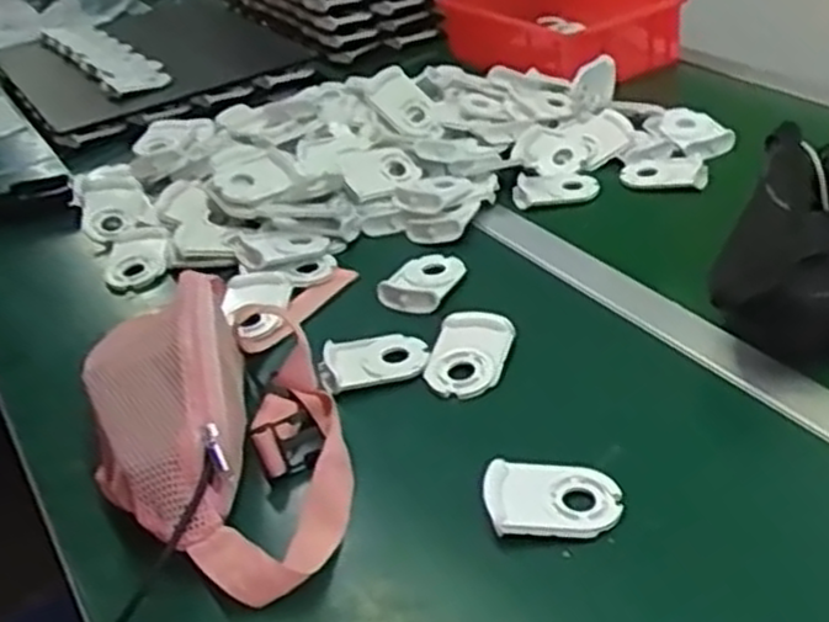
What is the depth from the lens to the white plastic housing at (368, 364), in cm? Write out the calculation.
Edge pixels: (318, 369), (429, 357)
Actual span parallel to the image plane ≈ 8.7 cm
Apparent span = √((429 - 318)² + (369 - 357)²) = 112 px
Focal length ≈ 920 px
Depth = focal length · actual span / apparent span = 920 · 8.7 / 112 = 71.5 cm
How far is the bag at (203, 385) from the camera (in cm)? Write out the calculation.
Edge pixels: (97, 343), (344, 538)
Actual span parallel to the image plane ≈ 22.4 cm
Apparent span = √((344 - 97)² + (538 - 343)²) = 315 px
Depth = focal length · actual span / apparent span = 920 · 22.4 / 315 = 65.4 cm
